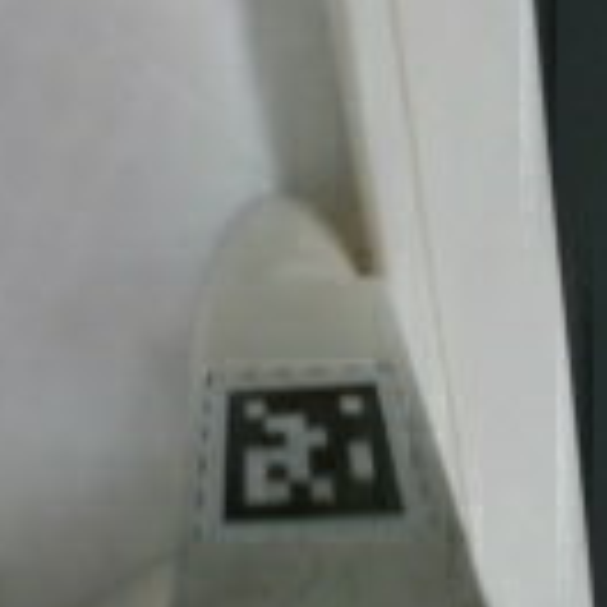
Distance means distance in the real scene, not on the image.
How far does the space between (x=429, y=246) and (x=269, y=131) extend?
36 mm

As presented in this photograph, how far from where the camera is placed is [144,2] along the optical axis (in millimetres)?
132

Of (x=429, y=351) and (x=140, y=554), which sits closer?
(x=429, y=351)

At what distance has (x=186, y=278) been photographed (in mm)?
143

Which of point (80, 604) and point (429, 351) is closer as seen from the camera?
point (429, 351)

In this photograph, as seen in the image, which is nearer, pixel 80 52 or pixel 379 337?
pixel 379 337

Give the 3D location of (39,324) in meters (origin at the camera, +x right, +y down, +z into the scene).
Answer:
(-0.052, 0.002, 0.141)

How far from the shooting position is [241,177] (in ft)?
0.461

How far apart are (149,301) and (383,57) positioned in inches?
2.21

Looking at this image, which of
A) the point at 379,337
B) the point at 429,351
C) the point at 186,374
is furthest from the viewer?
the point at 186,374

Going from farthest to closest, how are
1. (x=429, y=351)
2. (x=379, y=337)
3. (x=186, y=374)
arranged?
(x=186, y=374), (x=429, y=351), (x=379, y=337)

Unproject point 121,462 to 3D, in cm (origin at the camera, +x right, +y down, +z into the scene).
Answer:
(-3.8, 1.9, 14.8)

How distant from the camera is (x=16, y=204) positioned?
13.6 centimetres

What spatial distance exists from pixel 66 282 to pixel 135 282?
0.013 meters

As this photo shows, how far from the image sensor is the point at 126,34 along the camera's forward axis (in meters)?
0.133

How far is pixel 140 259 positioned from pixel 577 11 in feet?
0.295

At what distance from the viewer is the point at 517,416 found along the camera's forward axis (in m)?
0.129

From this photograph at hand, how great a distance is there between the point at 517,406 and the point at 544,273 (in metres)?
0.014

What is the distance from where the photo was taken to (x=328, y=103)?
14.0cm

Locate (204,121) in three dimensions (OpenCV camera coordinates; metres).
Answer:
(-0.019, -0.019, 0.138)

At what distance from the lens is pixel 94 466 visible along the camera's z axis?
148 millimetres

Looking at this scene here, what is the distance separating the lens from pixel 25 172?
0.444ft

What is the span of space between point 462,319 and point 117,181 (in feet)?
0.215
